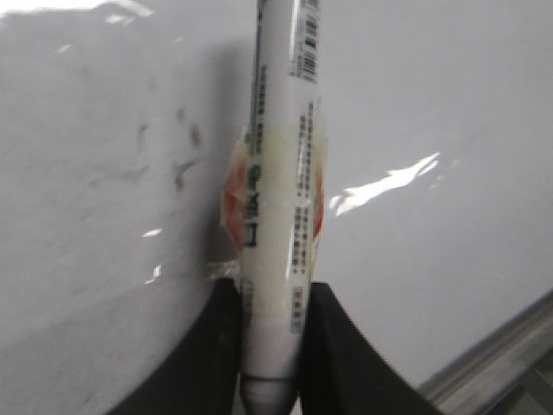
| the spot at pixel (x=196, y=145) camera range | 15.0 centimeters |
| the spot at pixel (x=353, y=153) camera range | 17.6 centimeters |
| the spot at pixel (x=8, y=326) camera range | 12.6 centimeters |
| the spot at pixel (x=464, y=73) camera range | 20.4 centimeters |
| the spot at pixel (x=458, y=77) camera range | 20.2 centimeters |
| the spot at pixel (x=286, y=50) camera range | 10.8 centimeters |
